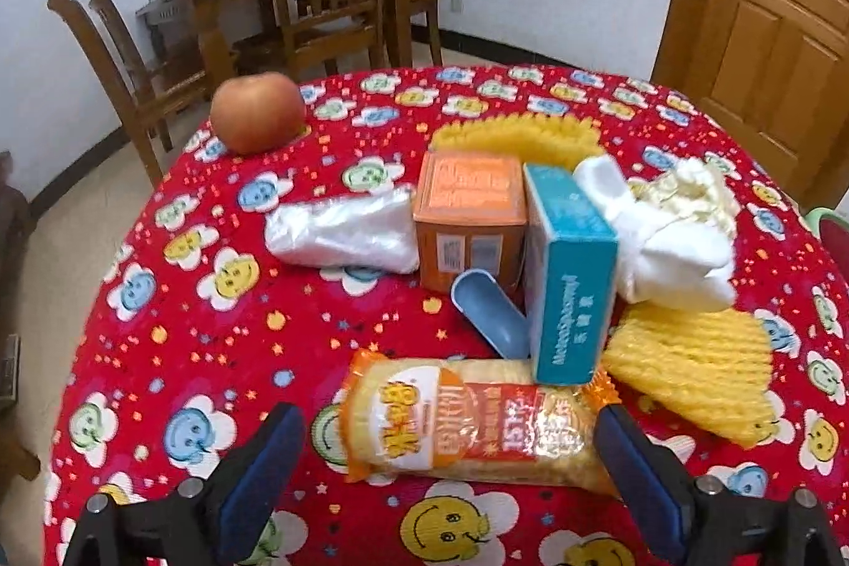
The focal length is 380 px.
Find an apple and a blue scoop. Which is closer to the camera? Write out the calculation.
Apple: pixel (257, 113), depth ≈ 22.7 cm
Blue scoop: pixel (490, 318), depth ≈ 14.9 cm
Compare the depths: 14.9 < 22.7
Closer: blue scoop
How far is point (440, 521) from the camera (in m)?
0.115
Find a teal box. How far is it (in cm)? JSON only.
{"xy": [574, 287], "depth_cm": 9.6}
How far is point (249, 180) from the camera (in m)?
0.232
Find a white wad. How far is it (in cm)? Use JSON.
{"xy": [671, 256], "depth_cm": 12.3}
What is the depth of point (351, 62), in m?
1.698
